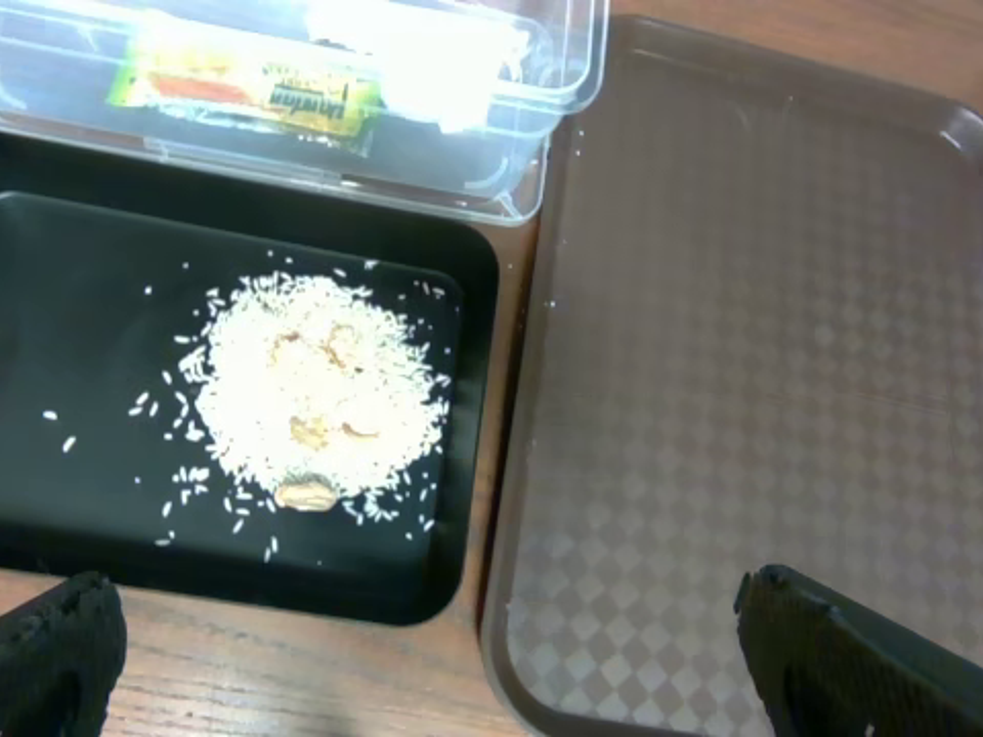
* **jaw tips to the black tray at <5, 326> forward along the gripper's axis (cm):** 22.1
* **the black tray at <5, 326> lateral side vs the fingertips:** left
